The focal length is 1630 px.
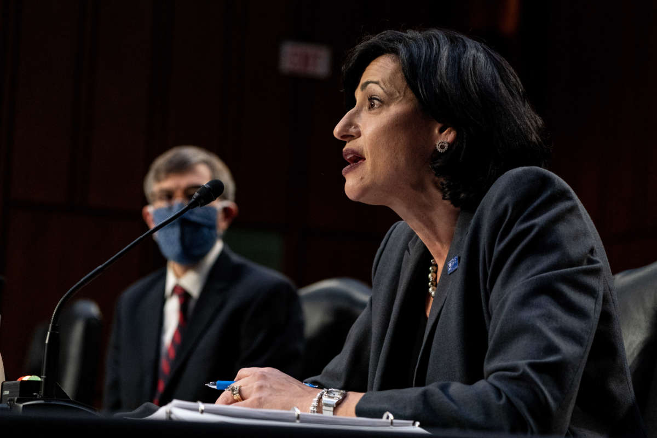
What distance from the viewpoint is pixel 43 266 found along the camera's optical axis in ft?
36.3

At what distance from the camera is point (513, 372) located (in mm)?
2516

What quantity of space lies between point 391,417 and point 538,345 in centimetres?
43

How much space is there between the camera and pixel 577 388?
2.65 metres

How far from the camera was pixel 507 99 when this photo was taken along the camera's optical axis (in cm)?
351

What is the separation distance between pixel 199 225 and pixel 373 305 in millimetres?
3077

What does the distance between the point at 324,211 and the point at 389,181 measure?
894cm

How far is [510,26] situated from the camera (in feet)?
39.1

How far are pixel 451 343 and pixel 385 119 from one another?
0.78 m

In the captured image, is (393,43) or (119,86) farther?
(119,86)

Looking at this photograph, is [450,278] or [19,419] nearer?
[19,419]

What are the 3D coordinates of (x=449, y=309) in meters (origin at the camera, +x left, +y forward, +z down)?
(-0.23, 3.09, 0.17)

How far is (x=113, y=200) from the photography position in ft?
37.6

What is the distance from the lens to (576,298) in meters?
2.69

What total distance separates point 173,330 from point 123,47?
5.12 m

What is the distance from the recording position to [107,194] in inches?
450

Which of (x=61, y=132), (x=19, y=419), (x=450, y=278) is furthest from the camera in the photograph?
(x=61, y=132)

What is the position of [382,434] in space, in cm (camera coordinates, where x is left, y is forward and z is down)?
(-5, 165, 22)

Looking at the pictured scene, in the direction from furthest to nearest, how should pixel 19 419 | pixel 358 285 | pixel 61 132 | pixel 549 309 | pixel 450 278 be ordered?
pixel 61 132
pixel 358 285
pixel 450 278
pixel 549 309
pixel 19 419

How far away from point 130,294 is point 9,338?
360cm

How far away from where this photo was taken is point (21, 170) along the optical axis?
36.1 ft

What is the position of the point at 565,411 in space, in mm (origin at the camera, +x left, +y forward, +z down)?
(-378, 2600, 307)

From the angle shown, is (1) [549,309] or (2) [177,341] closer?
(1) [549,309]
